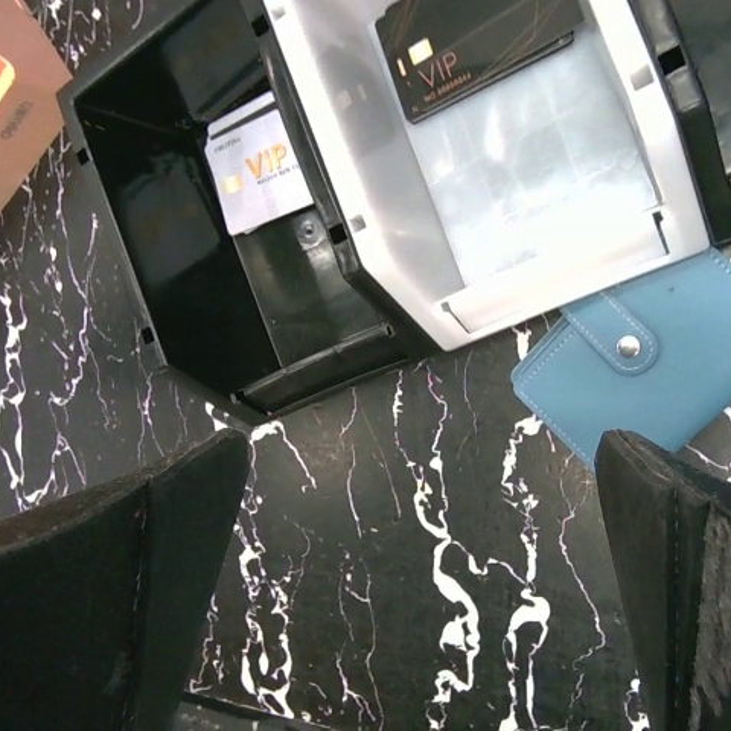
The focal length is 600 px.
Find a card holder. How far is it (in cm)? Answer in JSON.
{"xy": [654, 354], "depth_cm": 25.1}
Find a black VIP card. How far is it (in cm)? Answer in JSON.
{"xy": [446, 46], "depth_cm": 28.0}
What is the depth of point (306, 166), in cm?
23.6
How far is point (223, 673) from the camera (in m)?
0.397
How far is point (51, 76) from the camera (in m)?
0.357
